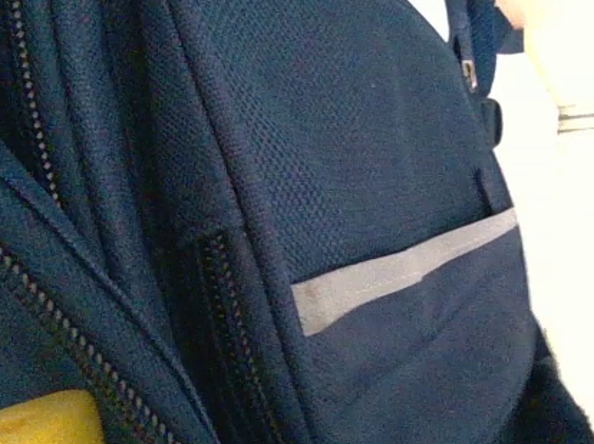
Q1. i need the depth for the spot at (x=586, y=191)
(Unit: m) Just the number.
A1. 0.72

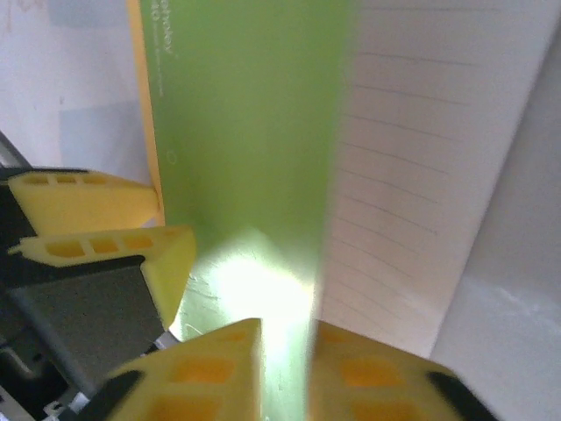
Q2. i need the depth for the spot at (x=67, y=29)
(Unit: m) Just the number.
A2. 0.19

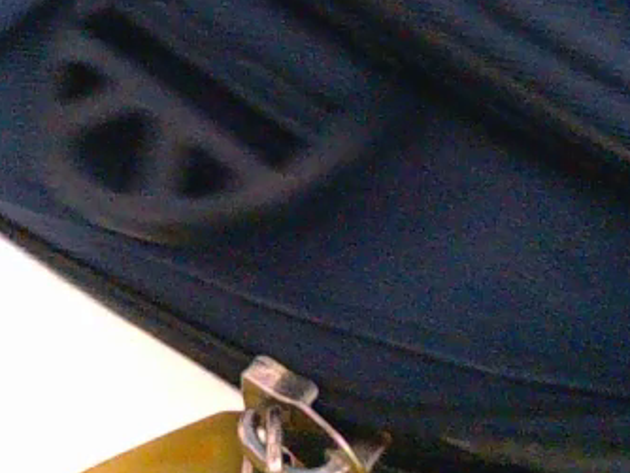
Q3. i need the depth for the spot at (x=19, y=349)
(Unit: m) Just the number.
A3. 0.17

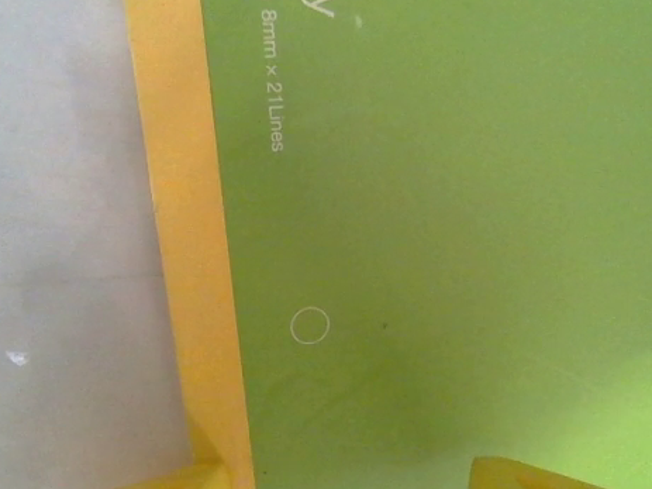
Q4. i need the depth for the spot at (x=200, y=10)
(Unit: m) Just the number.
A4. 0.07

